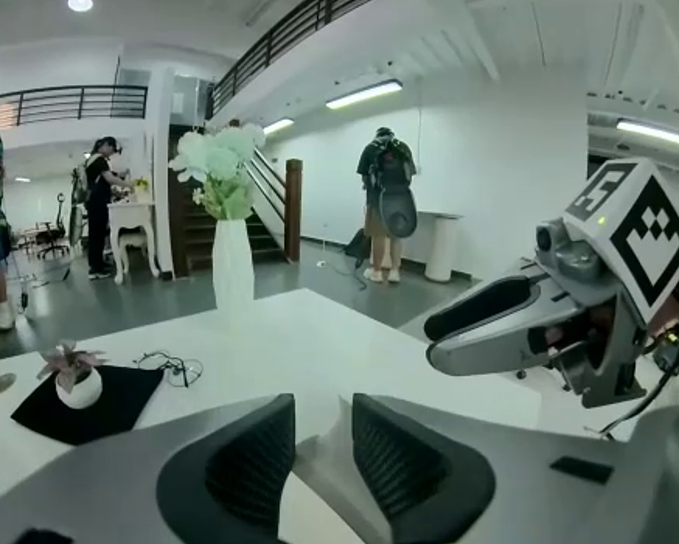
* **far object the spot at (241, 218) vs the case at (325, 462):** spot at (241, 218)
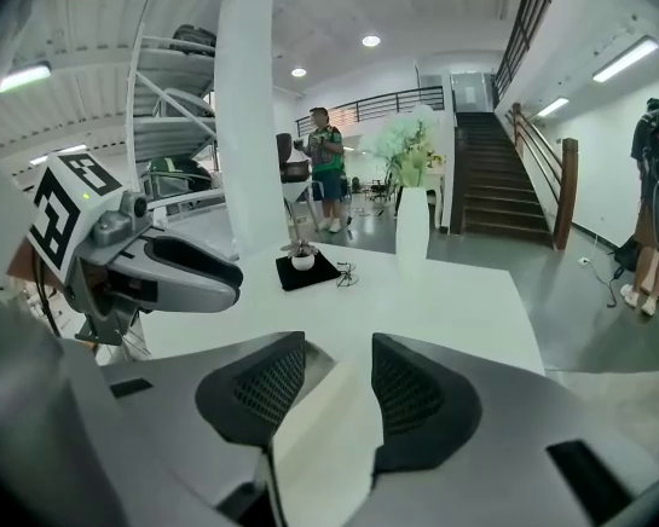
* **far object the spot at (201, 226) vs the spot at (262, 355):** spot at (201, 226)
